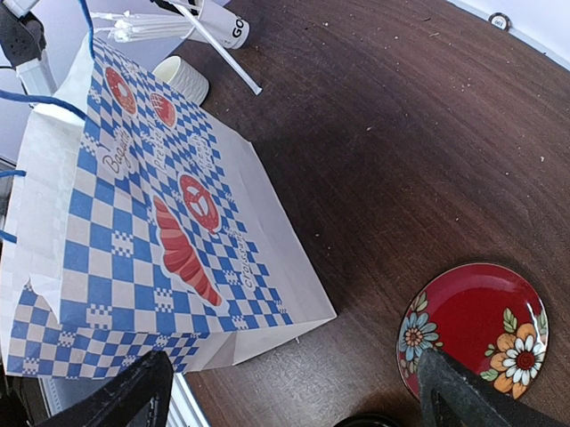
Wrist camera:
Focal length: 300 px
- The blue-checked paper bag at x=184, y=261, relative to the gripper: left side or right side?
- left
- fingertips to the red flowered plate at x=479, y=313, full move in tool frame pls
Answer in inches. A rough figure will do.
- 7 in right / 4 in down / 5 in forward
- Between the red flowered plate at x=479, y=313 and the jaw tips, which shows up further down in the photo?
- the jaw tips
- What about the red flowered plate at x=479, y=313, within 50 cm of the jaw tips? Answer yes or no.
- yes
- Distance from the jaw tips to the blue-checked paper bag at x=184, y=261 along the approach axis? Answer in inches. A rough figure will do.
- 3 in
